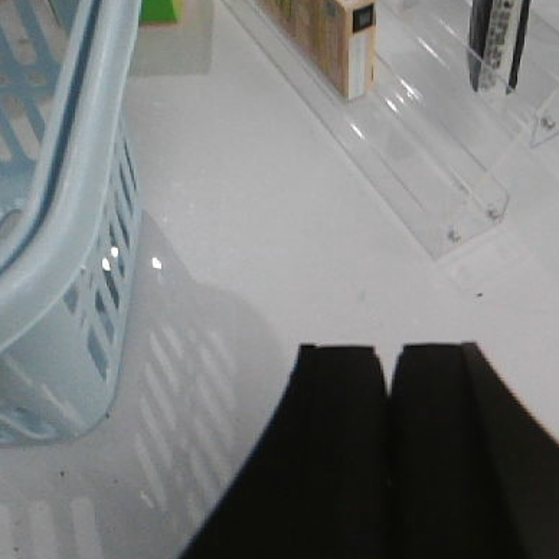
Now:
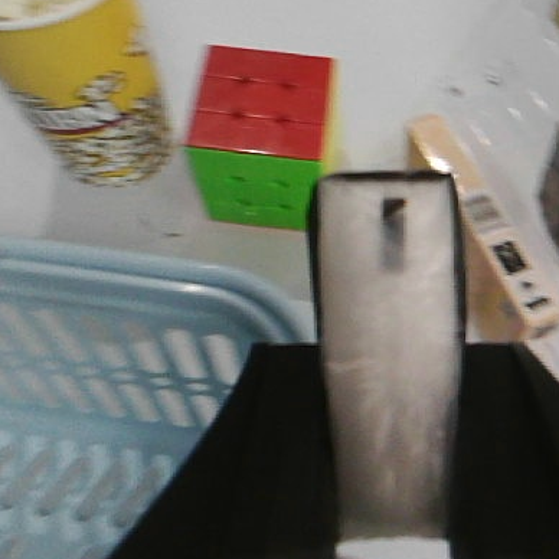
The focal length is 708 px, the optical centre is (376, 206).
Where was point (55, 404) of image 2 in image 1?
out of view
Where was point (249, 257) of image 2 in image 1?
hidden
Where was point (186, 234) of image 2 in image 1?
hidden
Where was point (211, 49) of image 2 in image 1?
out of view
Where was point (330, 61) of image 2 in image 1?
out of view
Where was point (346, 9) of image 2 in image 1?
out of view
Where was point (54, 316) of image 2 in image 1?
out of view
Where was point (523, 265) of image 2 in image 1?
out of view
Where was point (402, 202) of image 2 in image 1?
out of view
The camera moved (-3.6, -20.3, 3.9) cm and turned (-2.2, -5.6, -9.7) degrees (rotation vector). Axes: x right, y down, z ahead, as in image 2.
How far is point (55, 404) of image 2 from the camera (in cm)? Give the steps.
Match in image 1: out of view, so can't triangulate
Estimated depth ≈ 40.9 cm
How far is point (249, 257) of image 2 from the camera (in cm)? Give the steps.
Match in image 1: hidden, so can't triangulate
Estimated depth ≈ 50.1 cm
